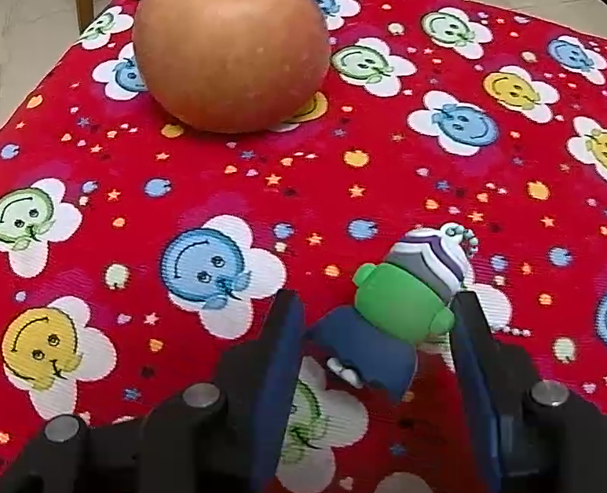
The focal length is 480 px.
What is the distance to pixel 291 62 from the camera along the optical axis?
16.1 cm

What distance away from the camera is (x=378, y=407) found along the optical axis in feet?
0.429

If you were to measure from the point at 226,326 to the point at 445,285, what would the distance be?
0.215 ft

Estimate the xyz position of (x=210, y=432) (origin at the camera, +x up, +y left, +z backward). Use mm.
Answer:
(-32, 17, -78)

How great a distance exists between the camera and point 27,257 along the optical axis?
148 millimetres

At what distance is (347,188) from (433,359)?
0.068 m

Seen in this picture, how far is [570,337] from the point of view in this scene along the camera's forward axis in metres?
0.142

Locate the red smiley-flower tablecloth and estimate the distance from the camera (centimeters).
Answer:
(545, 210), 16.9 centimeters

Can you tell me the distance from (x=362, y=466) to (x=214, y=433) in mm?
59

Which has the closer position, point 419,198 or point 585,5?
point 419,198

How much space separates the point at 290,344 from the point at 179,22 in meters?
0.111

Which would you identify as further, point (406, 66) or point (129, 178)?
point (406, 66)

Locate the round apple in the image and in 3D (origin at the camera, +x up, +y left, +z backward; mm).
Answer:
[230, 46], at (65, 26, -149)

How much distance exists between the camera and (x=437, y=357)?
139mm

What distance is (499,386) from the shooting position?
8.2 cm

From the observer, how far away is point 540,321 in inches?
5.70

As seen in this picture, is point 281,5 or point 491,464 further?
point 281,5

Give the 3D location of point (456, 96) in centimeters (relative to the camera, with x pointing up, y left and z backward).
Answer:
(6.7, -6.8, -20.2)

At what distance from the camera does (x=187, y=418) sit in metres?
0.077
